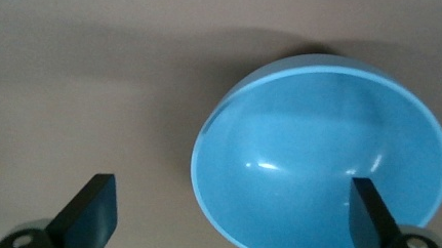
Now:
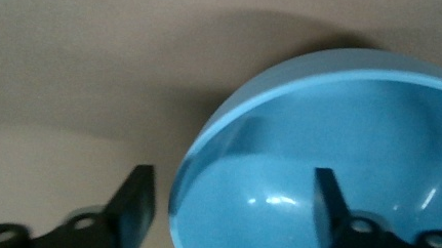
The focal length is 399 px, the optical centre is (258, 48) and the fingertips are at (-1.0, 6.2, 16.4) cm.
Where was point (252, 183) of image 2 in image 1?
[249, 151]
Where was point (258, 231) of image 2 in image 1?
[253, 188]
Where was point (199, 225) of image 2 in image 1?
[210, 181]
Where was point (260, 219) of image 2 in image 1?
[254, 180]
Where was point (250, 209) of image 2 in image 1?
[247, 171]
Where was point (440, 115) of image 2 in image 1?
[382, 103]
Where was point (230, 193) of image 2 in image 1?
[233, 158]
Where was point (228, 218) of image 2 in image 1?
[231, 177]
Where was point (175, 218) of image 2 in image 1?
[194, 171]
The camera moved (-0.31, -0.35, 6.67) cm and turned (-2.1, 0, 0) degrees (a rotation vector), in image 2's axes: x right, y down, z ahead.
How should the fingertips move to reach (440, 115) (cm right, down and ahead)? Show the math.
Match in image 1: (382, 103)
Lens distortion: small
With the camera's turn undone = (382, 103) rotated by (2.1, 0, 0) degrees = (381, 88)
Shift in x = 381 - 440 = -59 px
Pixels from centre = 381 - 258 = 123 px
Depth = (focal length · move right - pixels from centre · move ahead) / shift = (399 · (-0.31) - 123 · 6.67) / (-59) = (-123.69 - 820.41) / (-59) = -944.1 / (-59) = 16.0 cm
Right of the camera = (x - centre x) · depth / focal length = (440 - 258) · 16.0 / 399 = 7.3 cm
Down from the camera = (y - centre y) · depth / focal length = (115 - 48) · 16.0 / 399 = 2.7 cm
From the fingertips = (right, down, depth) - fingertips = (7.3, 2.7, 16.0) - (-1.0, 6.2, 16.4) = (8.3, -3.5, -0.4) cm
Would closing now pinch that exact spot? no
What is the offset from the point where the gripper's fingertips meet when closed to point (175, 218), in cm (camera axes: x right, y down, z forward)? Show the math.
Match in image 1: (194, 171)
Lens distortion: small
With the camera's turn undone = (194, 171) rotated by (2.1, 0, 0) degrees = (195, 155)
Shift in y = 155 - 218 = -63 px
Pixels from centre = 155 - 48 = 107 px
Depth = (focal length · move down - pixels from centre · move ahead) / shift = (399 · (-0.35) - 107 · 6.67) / (-63) = (-139.65 - 713.69) / (-63) = -853.34 / (-63) = 13.5 cm
Right of the camera = (x - centre x) · depth / focal length = (175 - 258) · 13.5 / 399 = -2.8 cm
Down from the camera = (y - centre y) · depth / focal length = (218 - 48) · 13.5 / 399 = 5.8 cm
From the fingertips = (right, down, depth) - fingertips = (-2.8, 5.8, 13.5) - (-1.0, 6.2, 16.4) = (-1.8, -0.4, -2.9) cm
Would closing now pinch that exact spot? maybe
